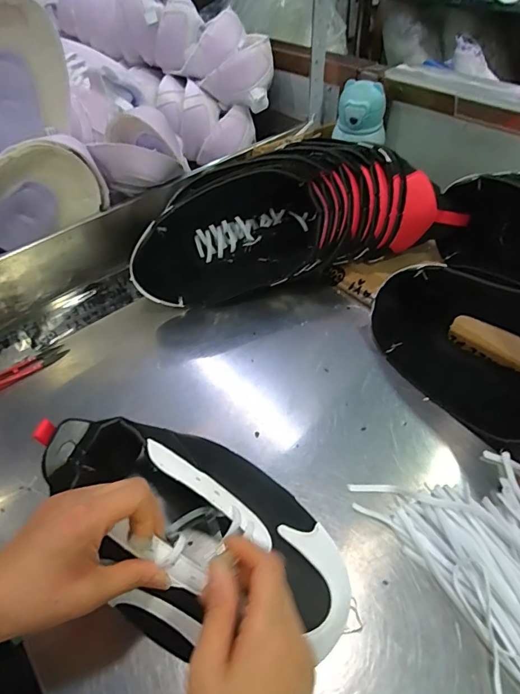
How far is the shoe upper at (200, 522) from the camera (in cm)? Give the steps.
Endpoints: (42, 420), (328, 654)
Actual span ≈ 30.7 cm
Span in pixels = √((328 − 42)² + (654 − 420)²) = 370 px
Focal length ≈ 430 px
Distance = focal length × actual span ÷ span in pixels = 430 × 30.7 ÷ 370 = 35.7 cm
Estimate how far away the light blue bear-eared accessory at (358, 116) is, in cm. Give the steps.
Endpoints: (358, 79), (358, 143)
Actual span ≈ 9.4 cm
Span in pixels = 143 − 79 = 64 px
Distance = focal length × actual span ÷ span in pixels = 430 × 9.4 ÷ 64 = 63.2 cm
